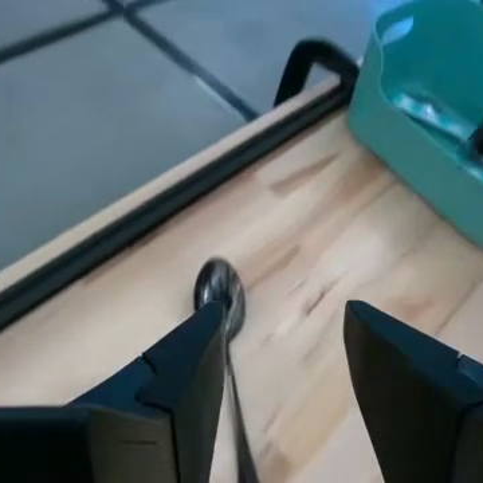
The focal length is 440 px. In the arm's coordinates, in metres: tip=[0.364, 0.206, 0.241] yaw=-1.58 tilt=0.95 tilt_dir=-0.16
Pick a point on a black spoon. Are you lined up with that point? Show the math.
Black spoon: at (219, 286)
Going straight down, the gripper lands at: (193, 457)
Offset right in the picture ≈ 0.011 m
Offset up in the picture ≈ 0.123 m
Picture right, in the arm's axes = (cos(yaw), sin(yaw)) = (cos(-1.58), sin(-1.58)) = (-0.009, -1.000)
Picture up, in the arm's axes = (-sin(yaw), cos(yaw)) = (1.000, -0.009)
Move = offset right × picture right + offset up × picture up = 0.011 × (-0.009, -1.000) + 0.123 × (1.000, -0.009) = (0.123, -0.012) m
Target = tip + move = (0.364, 0.206) + (0.123, -0.012) = (0.487, 0.194) m
Distance to move = √(0.123² + (-0.012)²) = 0.124 m
Lined up (within 0.02 m)? 0.124 ≥ 0.02, so no
